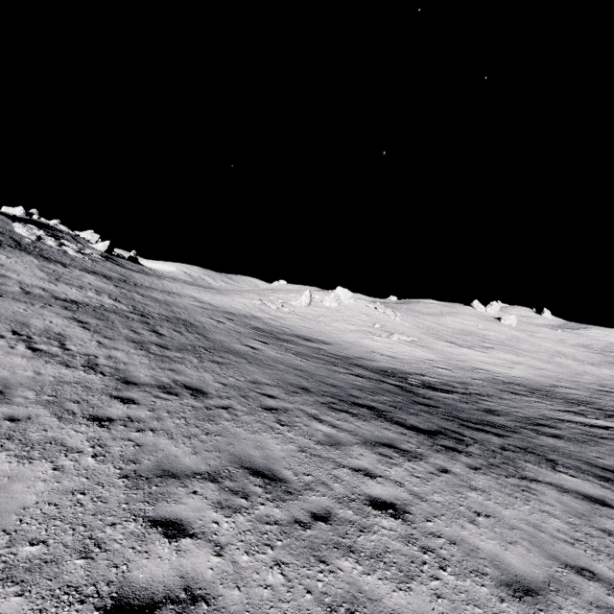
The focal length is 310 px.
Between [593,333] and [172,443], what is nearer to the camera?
[172,443]

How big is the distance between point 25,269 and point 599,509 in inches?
1118

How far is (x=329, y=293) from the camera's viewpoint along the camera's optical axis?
45.7 meters

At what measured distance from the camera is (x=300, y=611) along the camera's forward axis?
11.5ft

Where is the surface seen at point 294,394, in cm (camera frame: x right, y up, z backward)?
(-45, -306, -1070)

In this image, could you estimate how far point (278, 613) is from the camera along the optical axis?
3.43 meters

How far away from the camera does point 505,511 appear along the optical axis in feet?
21.3

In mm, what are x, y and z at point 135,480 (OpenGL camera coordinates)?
(-2737, -2767, -4906)

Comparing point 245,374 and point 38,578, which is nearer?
point 38,578

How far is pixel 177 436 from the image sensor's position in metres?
6.42

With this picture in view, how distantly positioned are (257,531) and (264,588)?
827 mm

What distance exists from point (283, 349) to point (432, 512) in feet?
46.0

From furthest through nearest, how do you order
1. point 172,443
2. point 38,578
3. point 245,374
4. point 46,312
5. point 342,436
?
point 46,312 → point 245,374 → point 342,436 → point 172,443 → point 38,578

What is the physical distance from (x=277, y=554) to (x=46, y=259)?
30.5m

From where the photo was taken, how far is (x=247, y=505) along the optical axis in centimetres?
495

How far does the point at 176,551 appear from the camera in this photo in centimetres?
388

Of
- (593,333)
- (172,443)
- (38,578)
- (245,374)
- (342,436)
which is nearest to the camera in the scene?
(38,578)

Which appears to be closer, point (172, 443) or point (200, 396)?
point (172, 443)

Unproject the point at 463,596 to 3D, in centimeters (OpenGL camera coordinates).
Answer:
(215, -397, -421)

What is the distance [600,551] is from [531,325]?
83099mm

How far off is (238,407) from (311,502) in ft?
12.4

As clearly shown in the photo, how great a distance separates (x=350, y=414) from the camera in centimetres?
1014

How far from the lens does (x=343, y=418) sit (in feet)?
31.6
